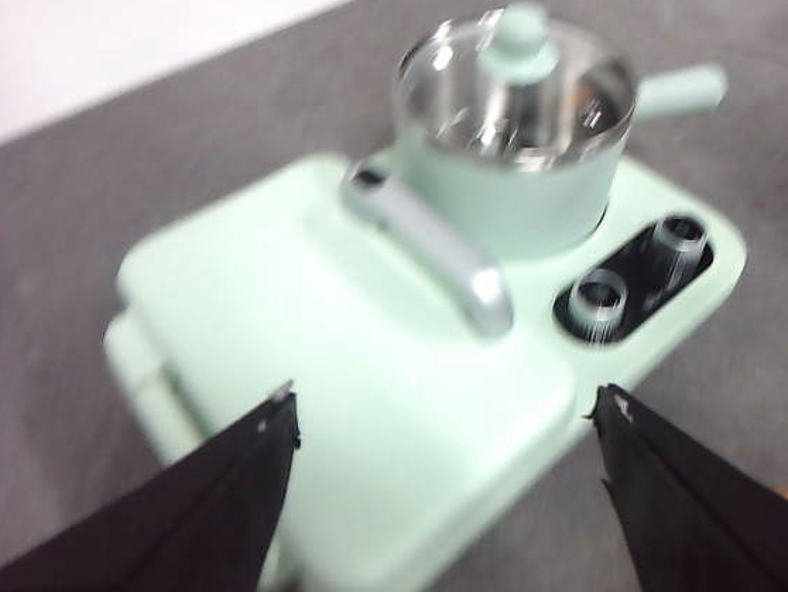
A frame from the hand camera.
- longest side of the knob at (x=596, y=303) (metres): 0.045
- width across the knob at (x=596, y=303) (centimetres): 3.2
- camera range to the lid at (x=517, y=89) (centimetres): 40.2
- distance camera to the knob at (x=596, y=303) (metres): 0.386
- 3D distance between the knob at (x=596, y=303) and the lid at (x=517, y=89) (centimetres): 14.1
